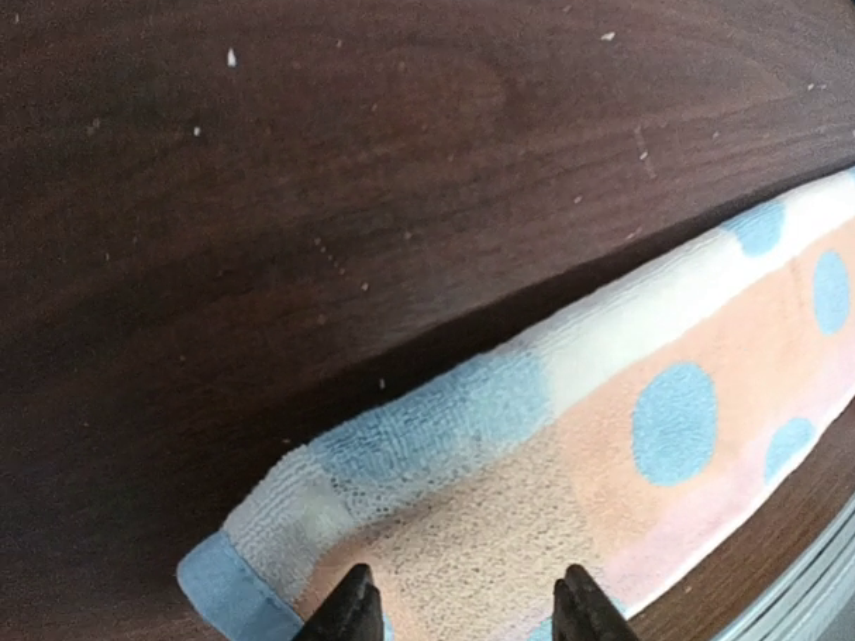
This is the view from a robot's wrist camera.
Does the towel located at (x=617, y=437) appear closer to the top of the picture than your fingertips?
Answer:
Yes.
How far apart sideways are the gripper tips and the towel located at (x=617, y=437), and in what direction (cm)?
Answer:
Right 4.7cm.
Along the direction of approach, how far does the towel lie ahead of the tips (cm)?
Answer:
5.4cm.
